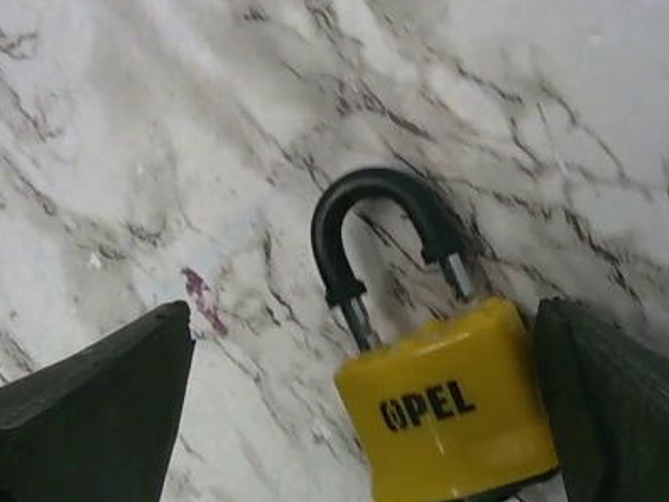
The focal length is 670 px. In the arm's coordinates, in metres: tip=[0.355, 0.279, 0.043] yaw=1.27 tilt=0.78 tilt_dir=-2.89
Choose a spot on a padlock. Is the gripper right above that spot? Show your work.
Padlock: pixel (445, 409)
Spot straight below the gripper: (416, 284)
Gap right in the picture ≈ 0.020 m
Gap up in the picture ≈ -0.018 m
Picture right, in the arm's axes = (cos(yaw), sin(yaw)) = (cos(1.27), sin(1.27)) = (0.296, 0.955)
Picture up, in the arm's axes = (-sin(yaw), cos(yaw)) = (-0.955, 0.296)
Move = gap right · picture right + gap up · picture up = 0.020 · (0.296, 0.955) + (-0.018) · (-0.955, 0.296) = (0.023, 0.014) m
New position = tip + move = (0.355, 0.279) + (0.023, 0.014) = (0.378, 0.293) m
Distance to move = √(0.023² + 0.014²) = 0.027 m
Lined up (within 0.02 m)? 0.027 ≥ 0.02, so no
